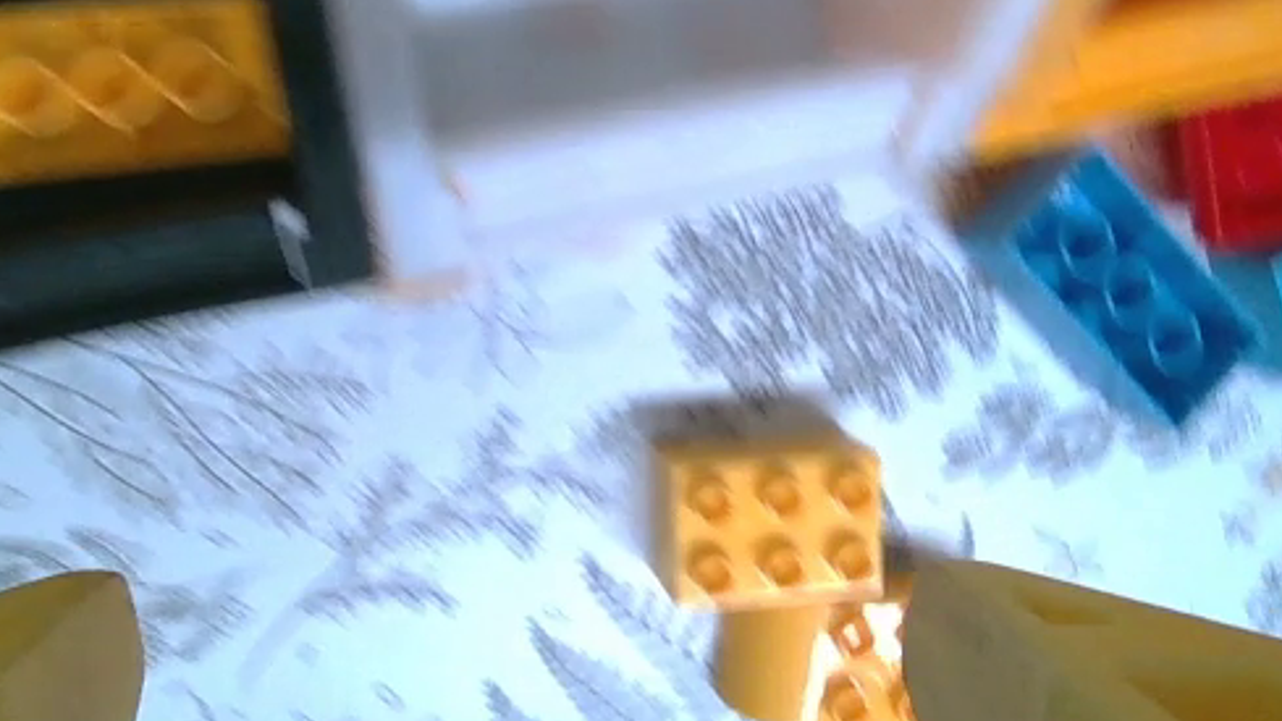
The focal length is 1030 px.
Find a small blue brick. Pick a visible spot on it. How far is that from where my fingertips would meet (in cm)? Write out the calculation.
Where the fingertips would meet: pixel (521, 611), depth ≈ 9.4 cm
Small blue brick: pixel (1073, 242), depth ≈ 22.9 cm
Forward = object depth - fingertip depth = 22.9 - 9.4 = 13.5 cm
Right of the fingertips ≈ 12.7 cm
Down from the fingertips ≈ -3.3 cm
Distance = √(forward² + right² + down²) = √(13.5² + 12.7² + (-3.3)²) = 18.8 cm
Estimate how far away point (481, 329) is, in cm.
23.3
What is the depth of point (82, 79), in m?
0.20
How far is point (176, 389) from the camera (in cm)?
22.6
